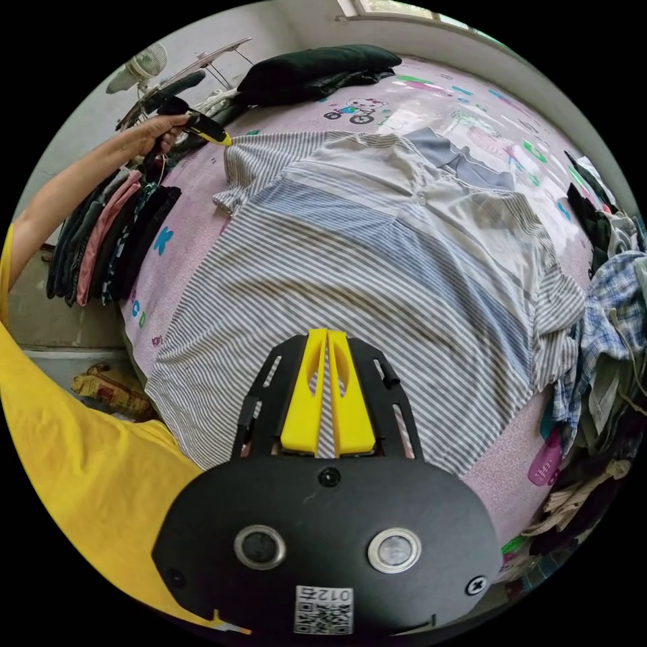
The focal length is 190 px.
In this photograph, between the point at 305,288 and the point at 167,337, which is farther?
the point at 167,337

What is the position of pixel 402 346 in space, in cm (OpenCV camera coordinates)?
(8.7, 1.8, 19.9)

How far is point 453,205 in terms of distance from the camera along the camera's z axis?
18.9 centimetres

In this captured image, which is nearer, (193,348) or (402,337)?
(402,337)

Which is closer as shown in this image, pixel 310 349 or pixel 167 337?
pixel 310 349

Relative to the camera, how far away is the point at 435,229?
19.4 cm

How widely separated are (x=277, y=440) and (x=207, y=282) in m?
0.30

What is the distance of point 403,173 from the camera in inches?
8.03

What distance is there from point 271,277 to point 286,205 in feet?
0.40

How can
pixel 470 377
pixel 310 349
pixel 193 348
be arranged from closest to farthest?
pixel 310 349, pixel 470 377, pixel 193 348

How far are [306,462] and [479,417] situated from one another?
0.25m

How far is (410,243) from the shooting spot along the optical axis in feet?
0.65

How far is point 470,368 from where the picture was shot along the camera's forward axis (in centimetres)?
18.2

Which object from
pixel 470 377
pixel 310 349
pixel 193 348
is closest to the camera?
pixel 310 349

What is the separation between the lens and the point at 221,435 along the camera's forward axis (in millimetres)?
243

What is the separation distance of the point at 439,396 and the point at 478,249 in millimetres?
189

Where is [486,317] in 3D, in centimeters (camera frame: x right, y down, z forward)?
(19.1, -1.4, 17.5)

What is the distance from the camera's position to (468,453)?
0.568ft

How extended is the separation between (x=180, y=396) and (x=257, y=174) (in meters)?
0.44

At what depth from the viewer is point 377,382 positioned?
0.261ft

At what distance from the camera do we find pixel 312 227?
232 millimetres

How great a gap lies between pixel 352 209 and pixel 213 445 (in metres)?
0.41

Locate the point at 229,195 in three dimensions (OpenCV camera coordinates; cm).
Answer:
(-18.6, -26.2, 28.7)
